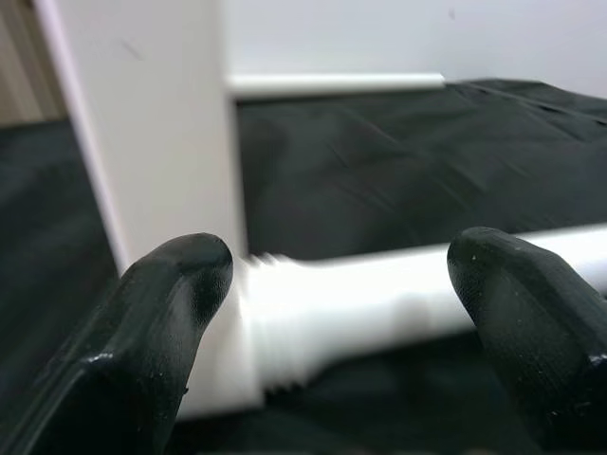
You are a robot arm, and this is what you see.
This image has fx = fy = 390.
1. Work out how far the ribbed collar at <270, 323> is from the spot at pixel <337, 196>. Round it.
It's about 17 centimetres.
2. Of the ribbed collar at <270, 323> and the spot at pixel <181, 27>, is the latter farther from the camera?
no
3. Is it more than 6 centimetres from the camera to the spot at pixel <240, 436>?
yes
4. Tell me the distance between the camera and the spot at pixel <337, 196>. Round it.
Approximately 28 centimetres.
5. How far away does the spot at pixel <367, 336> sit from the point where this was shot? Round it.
The depth is 14 centimetres.
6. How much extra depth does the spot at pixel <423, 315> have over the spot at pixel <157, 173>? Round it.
I'd say 4 centimetres.
